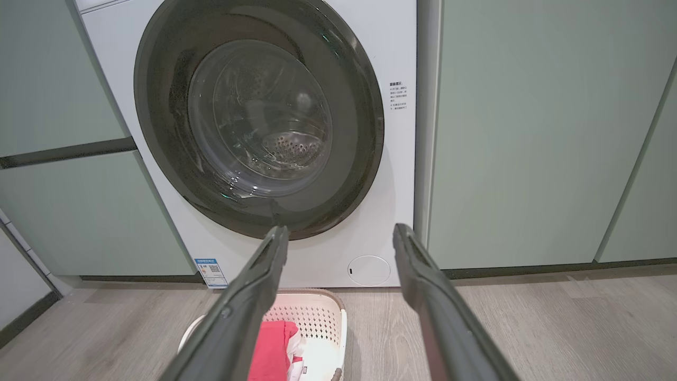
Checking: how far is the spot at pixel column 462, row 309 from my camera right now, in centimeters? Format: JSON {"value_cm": 6.6}
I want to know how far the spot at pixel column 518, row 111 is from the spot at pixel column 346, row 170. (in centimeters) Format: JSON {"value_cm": 33.9}
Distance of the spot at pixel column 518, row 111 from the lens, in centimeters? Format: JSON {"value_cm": 47.4}
